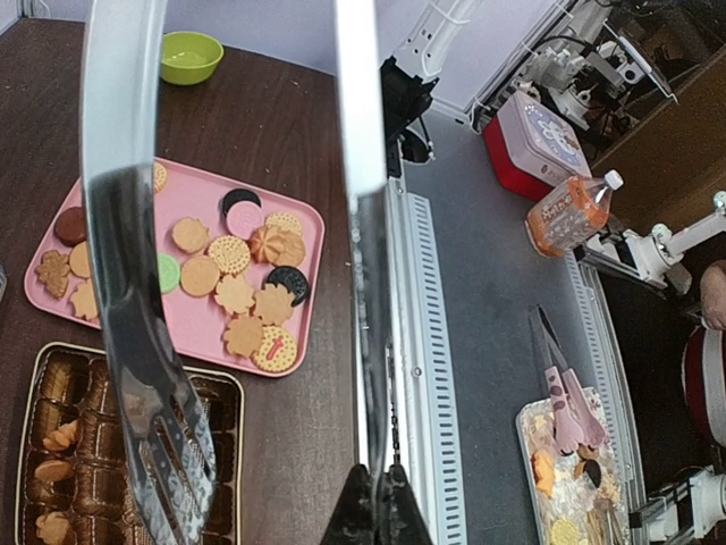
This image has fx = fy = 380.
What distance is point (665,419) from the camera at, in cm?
It's 65.1 cm away.
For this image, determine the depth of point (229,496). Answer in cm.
The camera is 25.0 cm from point (229,496).
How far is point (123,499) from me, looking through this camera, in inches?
It's roughly 9.4 in from the lens.
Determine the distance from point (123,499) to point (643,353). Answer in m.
Roughly 0.948 m in a straight line.
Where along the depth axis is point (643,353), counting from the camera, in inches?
It's roughly 27.9 in from the lens.
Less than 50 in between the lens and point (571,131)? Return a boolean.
true
